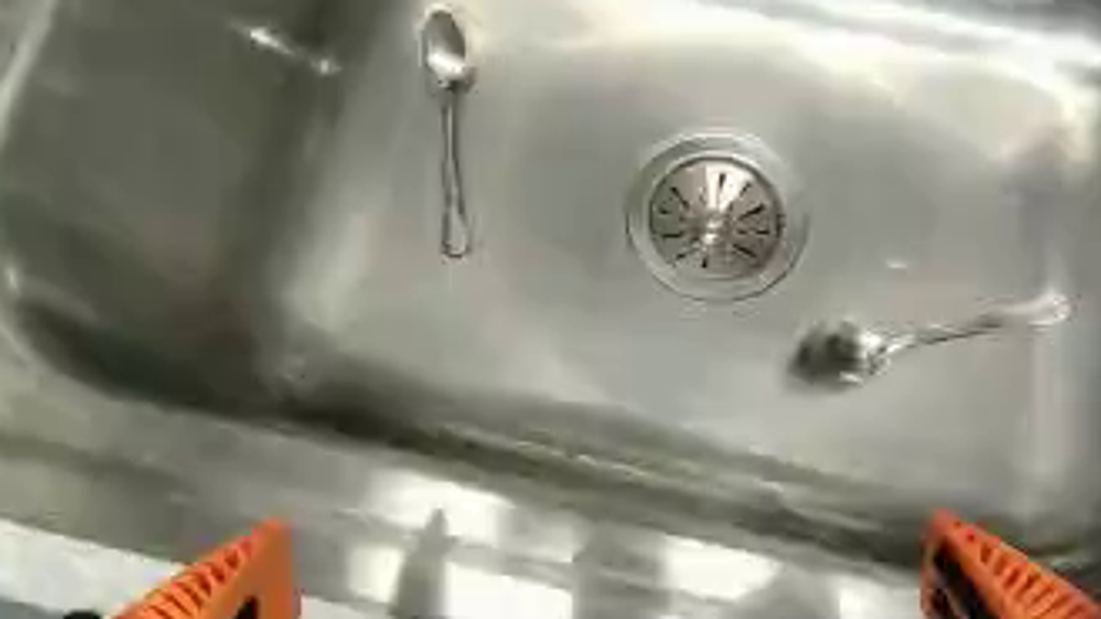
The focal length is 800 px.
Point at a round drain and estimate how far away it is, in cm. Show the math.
Pixel: (717, 222)
Opposite edges: (674, 141), (749, 291)
Size in pixels = sqrt((749 - 674)**2 + (291 - 141)**2) = 168 px
Actual size ~ 10.8 cm
Depth = focal length * actual size / size in pixels = 800 * 10.8 / 168 = 51.4 cm
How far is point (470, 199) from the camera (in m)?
0.505
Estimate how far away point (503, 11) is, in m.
0.525
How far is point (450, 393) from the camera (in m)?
0.479
